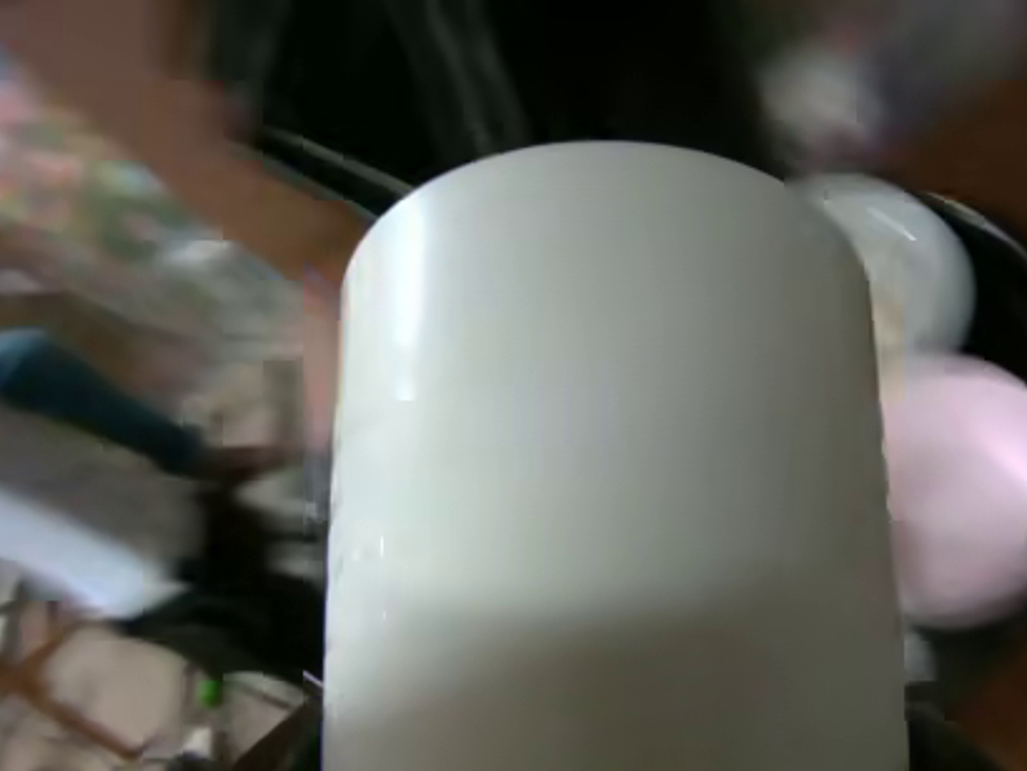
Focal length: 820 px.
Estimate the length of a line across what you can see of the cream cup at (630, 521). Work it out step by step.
Physical size ~ 5.6 cm
Endpoints: (331, 521), (885, 521)
Size in pixels = 885 - 331 = 554 px
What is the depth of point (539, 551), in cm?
6.7
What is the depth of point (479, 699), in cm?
6.5
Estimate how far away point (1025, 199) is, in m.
0.463
